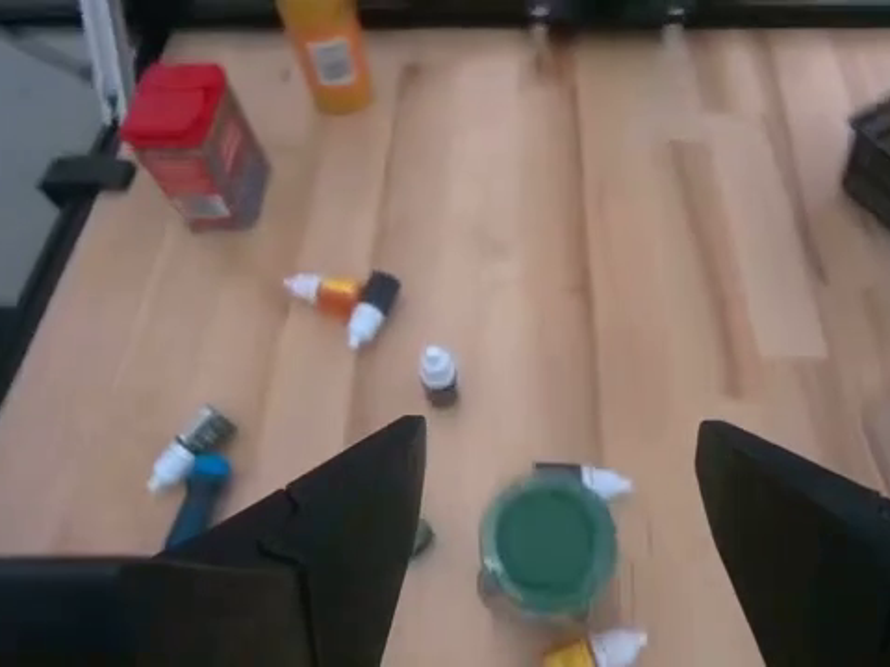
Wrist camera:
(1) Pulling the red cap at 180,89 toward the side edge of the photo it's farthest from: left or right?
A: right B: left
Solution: A
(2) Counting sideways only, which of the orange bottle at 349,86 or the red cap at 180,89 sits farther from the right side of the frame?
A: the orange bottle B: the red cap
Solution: B
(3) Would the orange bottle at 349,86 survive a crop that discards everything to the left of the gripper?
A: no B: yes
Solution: A
